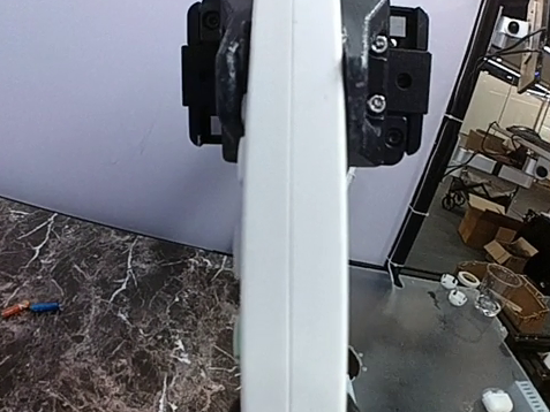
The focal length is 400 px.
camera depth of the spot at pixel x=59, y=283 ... 52.2 cm.
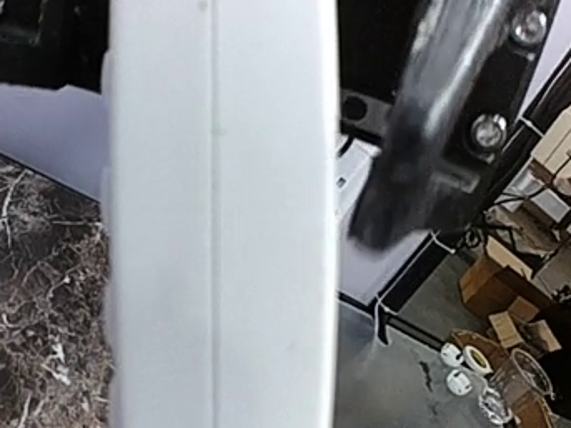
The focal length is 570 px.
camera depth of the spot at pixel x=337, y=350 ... 70.1 cm.
